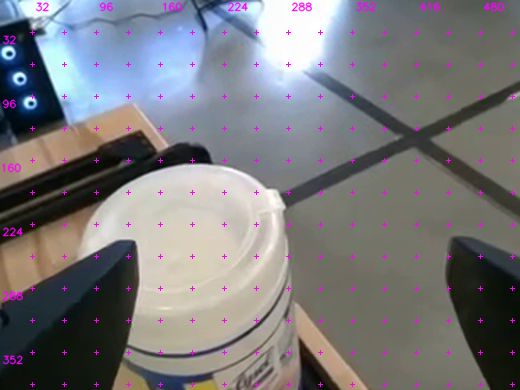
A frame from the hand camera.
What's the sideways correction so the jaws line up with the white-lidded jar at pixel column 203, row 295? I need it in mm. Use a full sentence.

The side offset from the fingertips to the white-lidded jar at pixel column 203, row 295 works out to 34 mm left.

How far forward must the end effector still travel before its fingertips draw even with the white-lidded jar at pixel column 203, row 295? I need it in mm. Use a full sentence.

The remaining forward travel before the fingers are even with the white-lidded jar at pixel column 203, row 295 is 105 mm.

